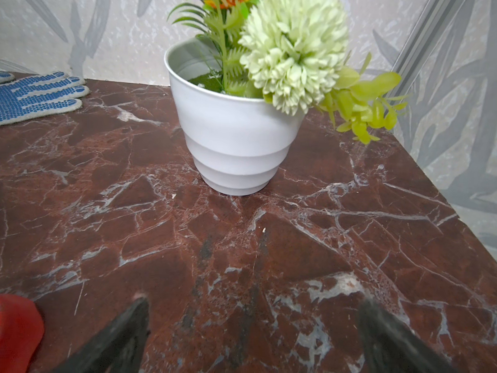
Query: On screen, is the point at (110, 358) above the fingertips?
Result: No.
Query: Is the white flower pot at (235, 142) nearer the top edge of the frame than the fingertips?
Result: Yes.
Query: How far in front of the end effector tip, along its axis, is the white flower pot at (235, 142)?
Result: ~10.0 cm.
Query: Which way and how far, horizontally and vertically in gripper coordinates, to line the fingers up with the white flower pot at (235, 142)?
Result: 1.5 cm to the left, 4.4 cm up.
